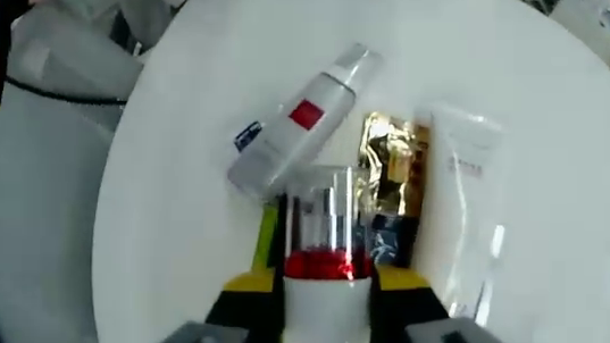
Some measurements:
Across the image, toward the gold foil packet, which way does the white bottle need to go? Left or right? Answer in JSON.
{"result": "right"}
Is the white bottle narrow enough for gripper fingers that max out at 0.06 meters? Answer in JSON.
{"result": true}
